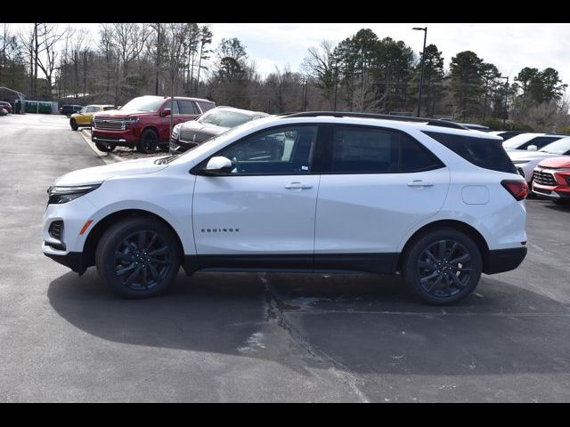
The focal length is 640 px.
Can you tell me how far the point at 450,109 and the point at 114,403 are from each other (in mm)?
72043

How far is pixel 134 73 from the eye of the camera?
73188 mm

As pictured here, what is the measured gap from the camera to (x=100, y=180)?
5938 mm

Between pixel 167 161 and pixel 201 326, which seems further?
pixel 167 161

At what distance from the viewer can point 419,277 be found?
614cm

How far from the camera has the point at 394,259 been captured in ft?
20.1

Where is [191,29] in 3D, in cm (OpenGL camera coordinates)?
(-1035, 2045, -7125)

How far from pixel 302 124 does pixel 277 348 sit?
2.26 meters

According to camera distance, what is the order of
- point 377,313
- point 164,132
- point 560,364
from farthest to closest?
1. point 164,132
2. point 377,313
3. point 560,364

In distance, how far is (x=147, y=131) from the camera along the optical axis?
1983cm

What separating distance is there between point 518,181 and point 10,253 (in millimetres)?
5583

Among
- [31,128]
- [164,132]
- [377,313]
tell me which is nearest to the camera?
[377,313]

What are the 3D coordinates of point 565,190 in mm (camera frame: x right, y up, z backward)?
(6018, 486, -13727)

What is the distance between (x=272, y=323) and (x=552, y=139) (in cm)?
1570

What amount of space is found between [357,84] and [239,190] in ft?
202

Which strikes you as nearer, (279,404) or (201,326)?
(279,404)

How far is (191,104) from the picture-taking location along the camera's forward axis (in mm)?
21281

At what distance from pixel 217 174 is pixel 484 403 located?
3.09 metres

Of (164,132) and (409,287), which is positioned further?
(164,132)

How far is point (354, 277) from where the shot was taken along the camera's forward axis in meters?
7.18

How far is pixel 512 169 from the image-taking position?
6.38 meters

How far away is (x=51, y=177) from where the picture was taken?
1434cm

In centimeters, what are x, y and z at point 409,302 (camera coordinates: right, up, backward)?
(122, -88, -632)
